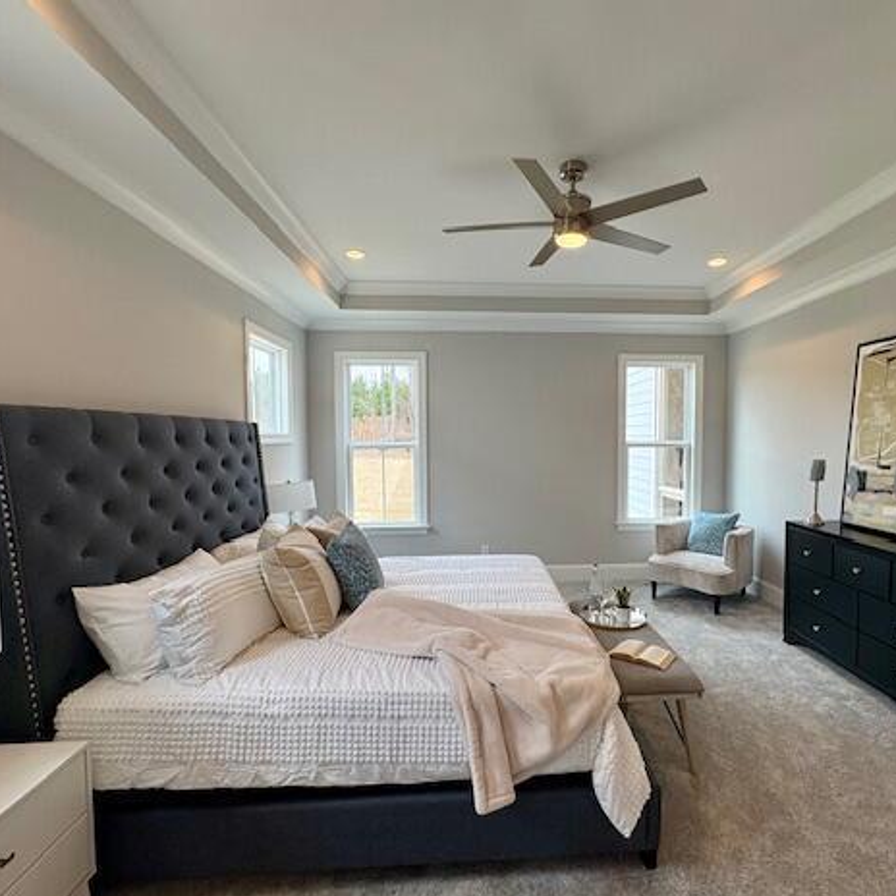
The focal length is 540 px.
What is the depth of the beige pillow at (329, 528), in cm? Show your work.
Opposite edges: (319, 543), (347, 517)
Actual span ≈ 20.4 cm
Span in the image = √((347 − 319)² + (543 − 517)²) = 38 px
Depth = focal length × actual span ÷ span in the image = 540 × 20.4 ÷ 38 = 289.9 cm
